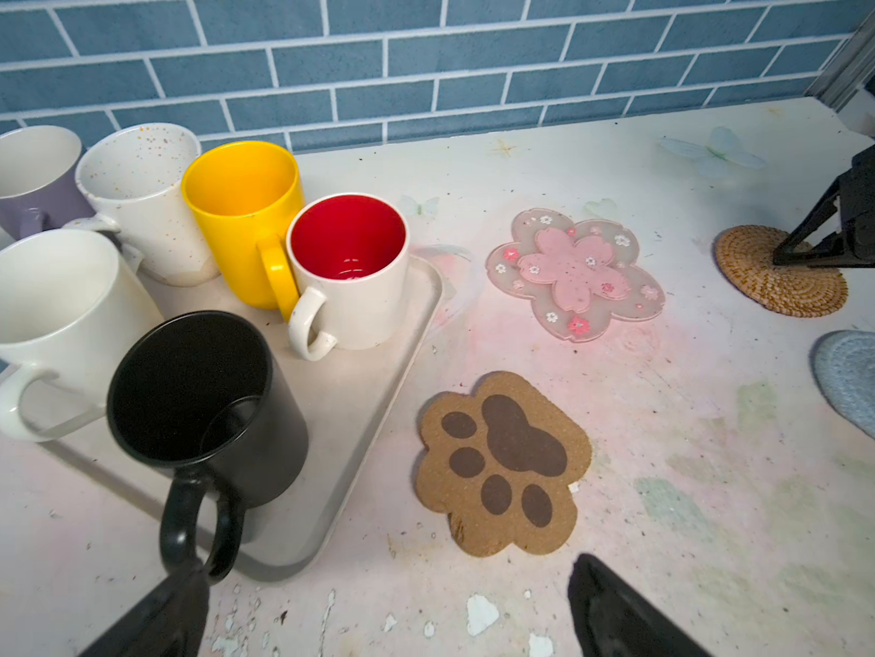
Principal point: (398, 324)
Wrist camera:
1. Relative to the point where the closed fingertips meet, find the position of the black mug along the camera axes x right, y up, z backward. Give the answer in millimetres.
(-129, 11, -159)
